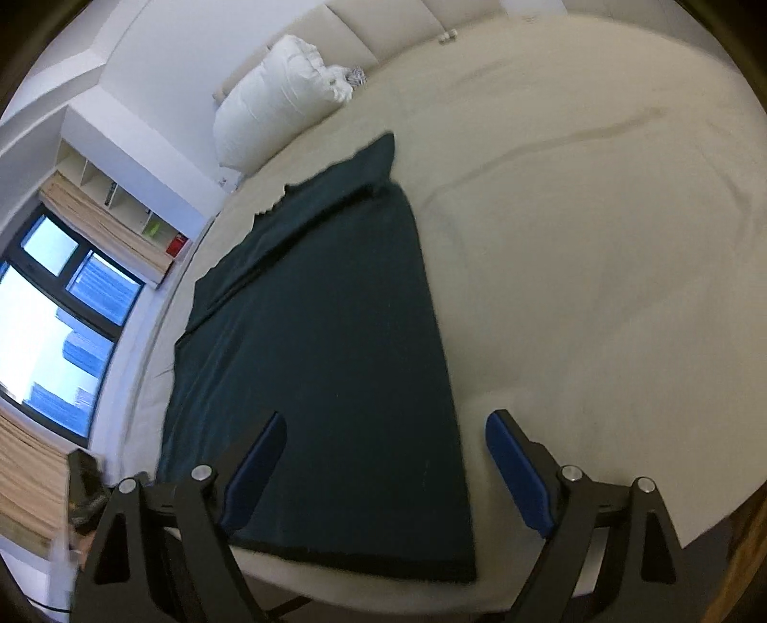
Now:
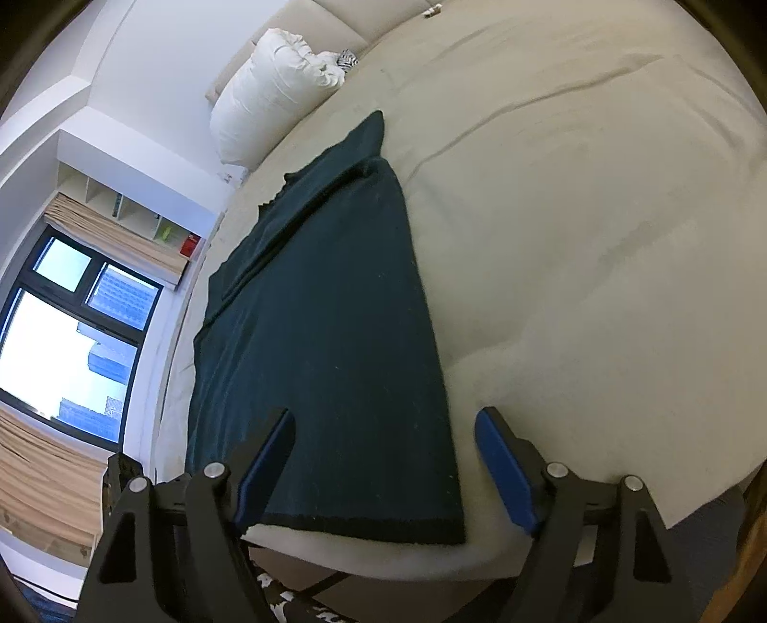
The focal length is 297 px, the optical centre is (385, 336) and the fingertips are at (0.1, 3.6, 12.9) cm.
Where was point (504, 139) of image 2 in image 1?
[523, 178]
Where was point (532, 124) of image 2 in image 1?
[551, 166]
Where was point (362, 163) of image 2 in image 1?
[371, 184]
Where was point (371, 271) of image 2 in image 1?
[378, 298]
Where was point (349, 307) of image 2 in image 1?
[351, 334]
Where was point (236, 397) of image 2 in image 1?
[217, 414]
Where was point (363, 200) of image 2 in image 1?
[371, 222]
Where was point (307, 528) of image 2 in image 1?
[298, 559]
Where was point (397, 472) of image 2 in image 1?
[403, 509]
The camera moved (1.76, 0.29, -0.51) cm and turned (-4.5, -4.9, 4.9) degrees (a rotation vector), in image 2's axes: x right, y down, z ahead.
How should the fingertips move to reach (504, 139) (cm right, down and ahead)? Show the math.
Match in image 1: (523, 178)
Lens distortion: large, but it has little effect on this depth
Corrected for the turn = (523, 178) rotated by (4.5, 4.9, -4.9) degrees = (546, 125)
Parallax in x = 546 - 504 = 42 px
Pixels from centre = 546 - 385 = 161 px
Depth = (focal length × move right - pixels from centre × move ahead) / parallax = (297 × 1.76 - 161 × (-0.51)) / 42 = (522.72 - (-82.11)) / 42 = 604.83 / 42 = 14.4 cm
Right of the camera ≈ 7.4 cm
Down from the camera ≈ -12.3 cm
Offset = (right, down, depth) - fingertips = (7.4, -12.3, 14.4) - (0.1, 3.6, 12.9) = (7.3, -15.9, 1.5) cm
Between the fingers? no
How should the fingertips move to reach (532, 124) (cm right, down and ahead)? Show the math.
Match in image 1: (551, 166)
Lens distortion: large, but it has little effect on this depth
Corrected for the turn = (551, 166) rotated by (4.5, 4.9, -4.9) degrees = (578, 107)
Parallax in x = 578 - 532 = 46 px
Pixels from centre = 578 - 385 = 193 px
Depth = (focal length × move right - pixels from centre × move ahead) / parallax = (297 × 1.76 - 193 × (-0.51)) / 46 = (522.72 - (-98.43)) / 46 = 621.15 / 46 = 13.5 cm
Right of the camera ≈ 9.3 cm
Down from the camera ≈ -13.4 cm
Offset = (right, down, depth) - fingertips = (9.3, -13.4, 13.5) - (0.1, 3.6, 12.9) = (9.2, -17.0, 0.6) cm
Between the fingers? no
